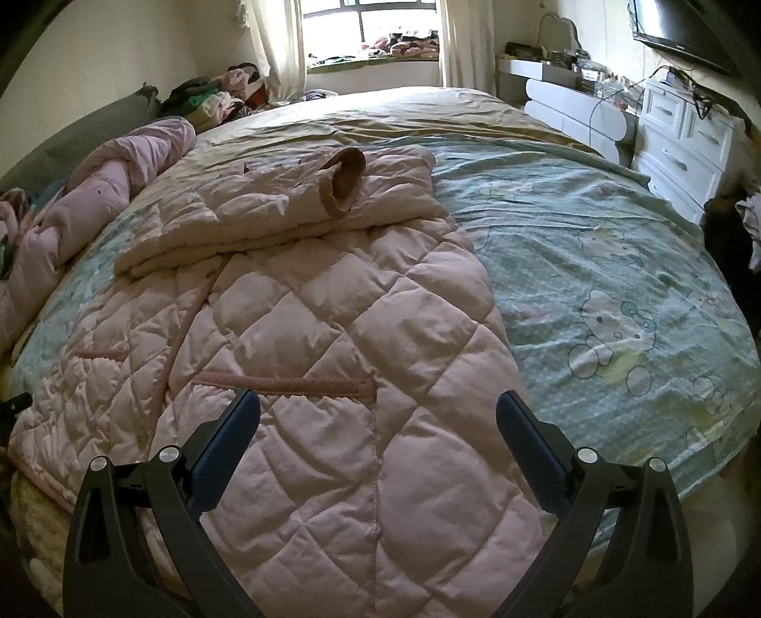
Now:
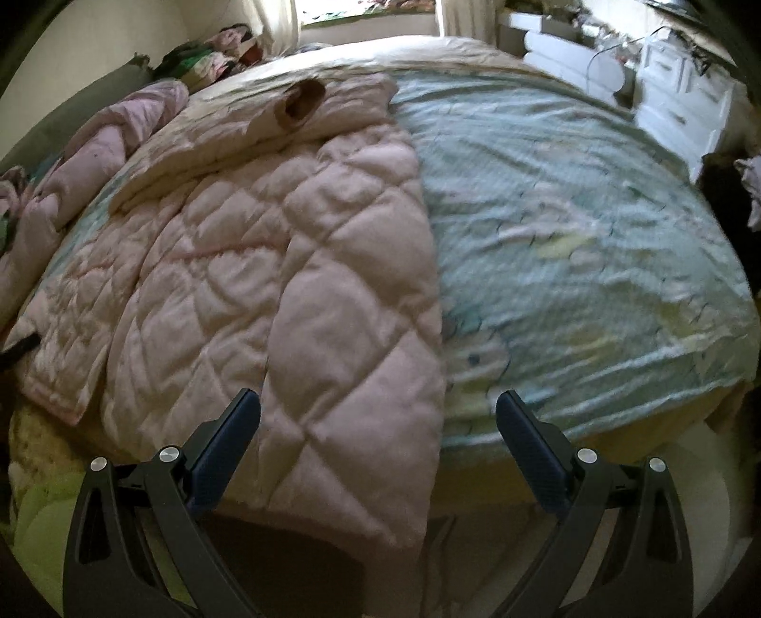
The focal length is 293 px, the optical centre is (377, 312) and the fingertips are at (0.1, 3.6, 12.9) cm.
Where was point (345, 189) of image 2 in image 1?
[433, 324]
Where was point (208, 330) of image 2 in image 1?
[296, 494]
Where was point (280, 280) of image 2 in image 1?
[376, 441]
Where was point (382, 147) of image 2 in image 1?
[449, 255]
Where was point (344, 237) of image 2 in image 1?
[448, 394]
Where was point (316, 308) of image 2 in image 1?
[434, 483]
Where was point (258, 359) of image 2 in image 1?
[369, 529]
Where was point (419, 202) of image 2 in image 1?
[504, 340]
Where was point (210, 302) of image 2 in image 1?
[291, 460]
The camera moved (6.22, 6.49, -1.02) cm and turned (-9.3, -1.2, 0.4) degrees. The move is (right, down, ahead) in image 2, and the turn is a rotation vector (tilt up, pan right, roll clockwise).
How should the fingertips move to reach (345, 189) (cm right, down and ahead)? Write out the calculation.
Match in image 1: (433, 324)
Lens distortion: small
With the camera's turn undone = (433, 324) rotated by (9.3, 1.2, -0.4) degrees = (440, 276)
Shift in x = 440 - 345 = 95 px
Pixels from centre = 440 - 377 = 63 px
Depth = (focal length * move right - pixels from centre * move ahead) / shift = (293 * 6.22 - 63 * (-1.02)) / 95 = (1822.46 - (-64.26)) / 95 = 1886.72 / 95 = 19.9 cm
Right of the camera ~ -2.3 cm
Down from the camera ~ -8.9 cm
From the fingertips = (right, down, depth) - fingertips = (-2.3, -8.9, 19.9) - (0.1, 3.6, 12.9) = (-2.4, -12.5, 7.0) cm
Between the fingers? no
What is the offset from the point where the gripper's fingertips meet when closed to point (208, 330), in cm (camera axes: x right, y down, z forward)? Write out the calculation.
Match in image 1: (296, 494)
Lens distortion: too large to triangulate
Depth ~ 15.4 cm
Right of the camera ~ -10.1 cm
Down from the camera ~ 1.1 cm
From the fingertips = (right, down, depth) - fingertips = (-10.1, 1.1, 15.4) - (0.1, 3.6, 12.9) = (-10.2, -2.5, 2.5) cm
Between the fingers? no
